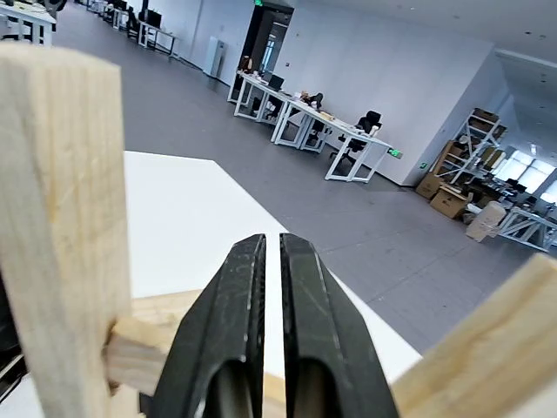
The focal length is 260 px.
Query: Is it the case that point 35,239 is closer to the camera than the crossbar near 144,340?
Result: Yes.
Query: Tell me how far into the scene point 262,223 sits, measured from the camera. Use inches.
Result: Roughly 20.0 in.
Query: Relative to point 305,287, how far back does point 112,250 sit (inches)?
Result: Estimated 1.1 in.
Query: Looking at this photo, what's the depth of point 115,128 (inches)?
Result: I'd estimate 3.3 in.
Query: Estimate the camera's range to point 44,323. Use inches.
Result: Close to 3.1 in.
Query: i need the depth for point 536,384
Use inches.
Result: About 3.5 in.
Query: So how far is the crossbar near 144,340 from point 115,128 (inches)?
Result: Roughly 3.0 in in a straight line.
